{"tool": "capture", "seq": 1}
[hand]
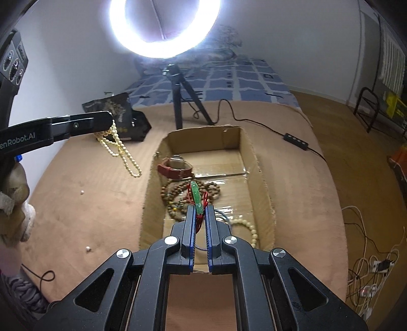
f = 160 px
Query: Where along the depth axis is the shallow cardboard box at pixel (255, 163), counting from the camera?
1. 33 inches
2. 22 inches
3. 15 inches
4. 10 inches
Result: 4
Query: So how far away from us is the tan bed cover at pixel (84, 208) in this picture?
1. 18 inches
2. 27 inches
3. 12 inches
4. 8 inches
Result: 3
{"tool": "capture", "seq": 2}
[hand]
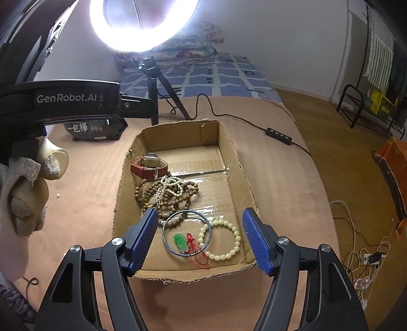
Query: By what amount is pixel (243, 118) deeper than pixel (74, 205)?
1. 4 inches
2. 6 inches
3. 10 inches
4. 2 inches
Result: 2
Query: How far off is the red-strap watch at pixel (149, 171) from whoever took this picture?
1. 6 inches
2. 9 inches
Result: 2
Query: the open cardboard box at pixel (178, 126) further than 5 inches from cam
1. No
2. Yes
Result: 2
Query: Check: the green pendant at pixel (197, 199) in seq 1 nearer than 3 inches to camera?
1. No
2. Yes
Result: 1
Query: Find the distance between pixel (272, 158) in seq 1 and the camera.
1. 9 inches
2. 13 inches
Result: 2
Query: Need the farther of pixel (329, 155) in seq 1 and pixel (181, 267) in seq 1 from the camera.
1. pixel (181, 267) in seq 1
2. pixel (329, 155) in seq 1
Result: 2
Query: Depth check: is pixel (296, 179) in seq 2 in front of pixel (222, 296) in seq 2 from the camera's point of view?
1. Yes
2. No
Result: 2
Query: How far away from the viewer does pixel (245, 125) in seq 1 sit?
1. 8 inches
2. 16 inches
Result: 2
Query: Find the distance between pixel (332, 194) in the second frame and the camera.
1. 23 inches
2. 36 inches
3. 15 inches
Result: 1
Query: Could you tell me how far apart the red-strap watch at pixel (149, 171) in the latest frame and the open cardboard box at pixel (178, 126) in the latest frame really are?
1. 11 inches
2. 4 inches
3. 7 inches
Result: 2
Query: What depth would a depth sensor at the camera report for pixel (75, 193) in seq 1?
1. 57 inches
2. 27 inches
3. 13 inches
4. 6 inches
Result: 3
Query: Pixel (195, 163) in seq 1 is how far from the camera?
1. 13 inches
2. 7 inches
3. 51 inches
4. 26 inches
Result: 1
